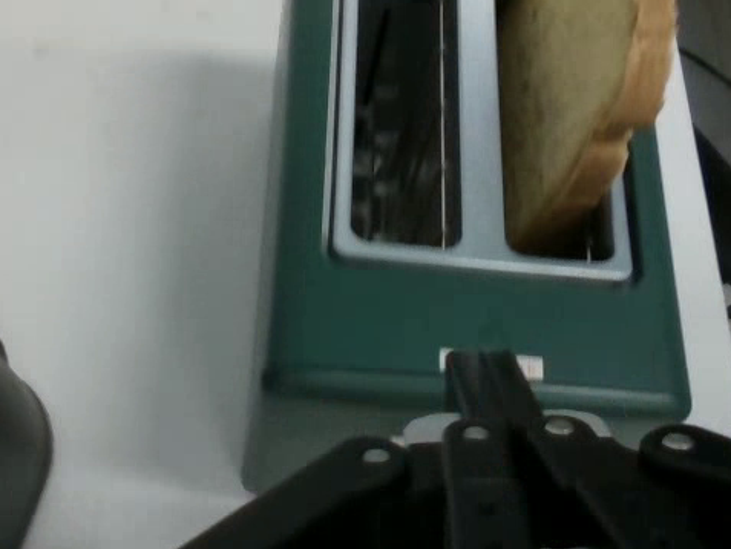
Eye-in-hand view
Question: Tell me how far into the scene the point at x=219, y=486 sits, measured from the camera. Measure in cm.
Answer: 41

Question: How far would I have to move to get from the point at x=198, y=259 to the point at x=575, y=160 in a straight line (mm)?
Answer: 219

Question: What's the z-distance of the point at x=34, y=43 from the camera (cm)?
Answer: 50

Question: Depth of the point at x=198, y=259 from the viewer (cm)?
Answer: 46

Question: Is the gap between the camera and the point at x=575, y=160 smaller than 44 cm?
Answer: Yes.

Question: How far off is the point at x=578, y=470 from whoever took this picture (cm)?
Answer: 14

